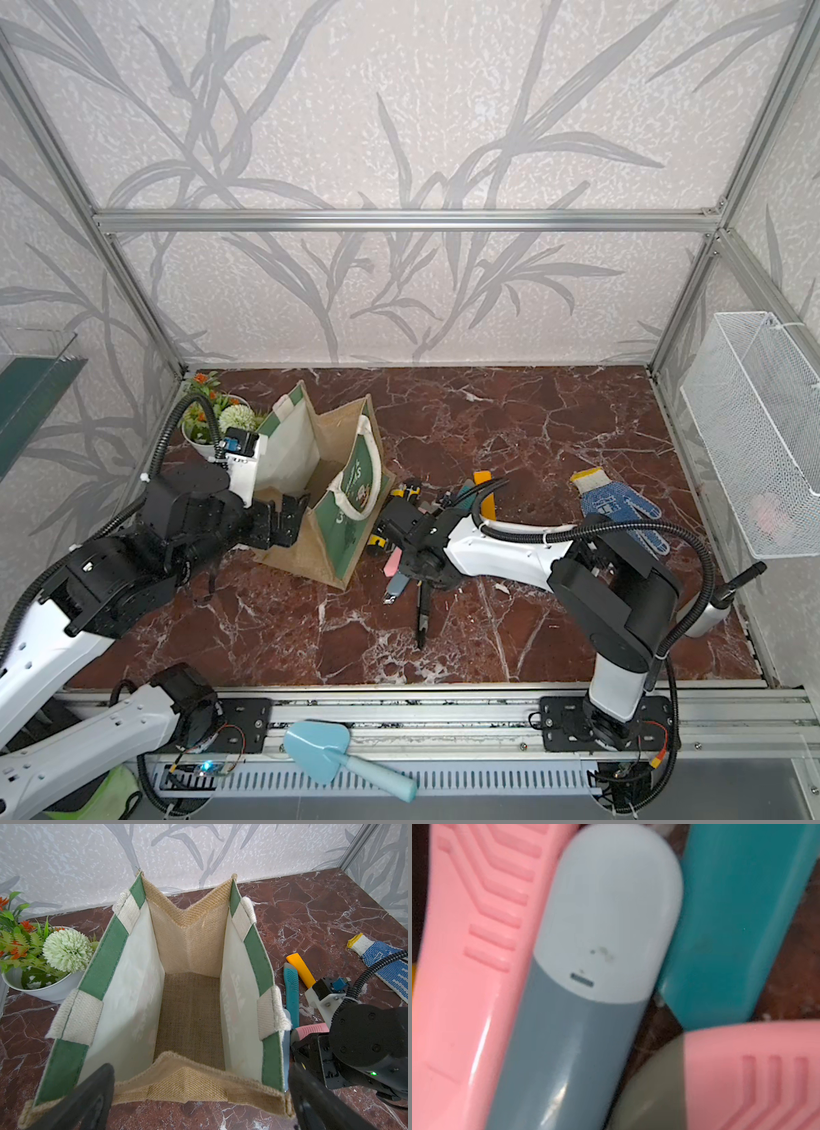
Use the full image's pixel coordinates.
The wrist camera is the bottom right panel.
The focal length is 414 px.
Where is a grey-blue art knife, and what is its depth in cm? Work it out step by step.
Pixel: (575, 1058)
Edges: (501, 1069), (612, 1099)
Span in pixels = sqrt((612 - 501)^2 + (1099 - 1069)^2) = 115 px
Actual span: about 2.7 cm
Depth = focal length * actual span / span in pixels = 414 * 2.7 / 115 = 9.7 cm
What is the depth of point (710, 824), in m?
0.09
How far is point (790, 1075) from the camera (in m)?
0.09
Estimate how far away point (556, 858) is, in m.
0.09
